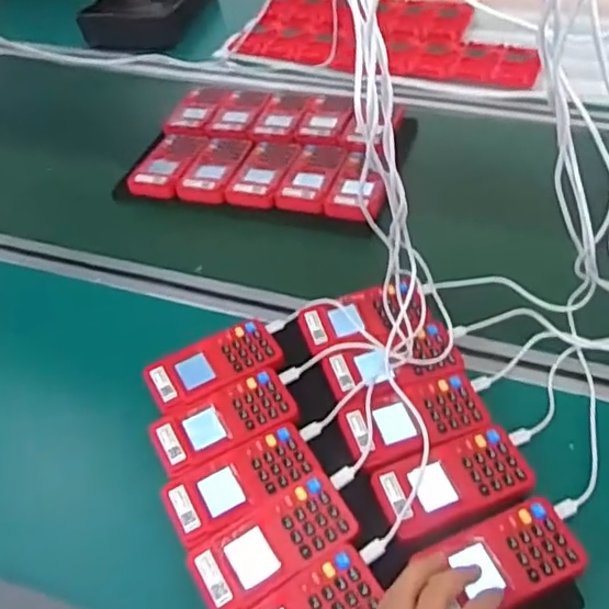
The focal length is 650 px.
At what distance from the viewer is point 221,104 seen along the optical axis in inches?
36.40

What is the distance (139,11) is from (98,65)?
0.474ft

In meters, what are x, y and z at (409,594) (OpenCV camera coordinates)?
(0.068, 0.187, 0.414)

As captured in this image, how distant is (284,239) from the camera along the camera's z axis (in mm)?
865

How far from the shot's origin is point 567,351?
581 millimetres

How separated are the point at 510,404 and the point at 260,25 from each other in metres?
0.780

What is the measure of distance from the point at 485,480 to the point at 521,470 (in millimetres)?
31

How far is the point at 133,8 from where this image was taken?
116.4 centimetres

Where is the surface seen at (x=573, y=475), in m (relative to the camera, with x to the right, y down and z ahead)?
(0.231, 0.148, 0.544)

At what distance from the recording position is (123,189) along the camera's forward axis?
858mm

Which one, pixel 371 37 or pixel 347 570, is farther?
pixel 347 570

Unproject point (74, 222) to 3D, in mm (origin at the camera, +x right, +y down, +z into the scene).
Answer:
(-290, -104, 850)

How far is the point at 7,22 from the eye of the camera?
4.866 ft

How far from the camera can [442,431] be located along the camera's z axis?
527mm

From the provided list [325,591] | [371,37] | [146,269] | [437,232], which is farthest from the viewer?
[437,232]

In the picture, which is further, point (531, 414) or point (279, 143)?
point (279, 143)

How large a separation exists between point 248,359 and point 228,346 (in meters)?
0.026

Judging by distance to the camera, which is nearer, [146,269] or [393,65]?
[146,269]

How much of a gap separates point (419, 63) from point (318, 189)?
0.362 meters

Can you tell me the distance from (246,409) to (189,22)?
87.5 centimetres

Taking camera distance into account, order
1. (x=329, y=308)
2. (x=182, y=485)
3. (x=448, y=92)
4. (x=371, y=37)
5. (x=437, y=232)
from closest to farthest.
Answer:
(x=371, y=37) < (x=182, y=485) < (x=329, y=308) < (x=437, y=232) < (x=448, y=92)

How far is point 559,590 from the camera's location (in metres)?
0.440

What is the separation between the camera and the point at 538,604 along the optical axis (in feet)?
1.434
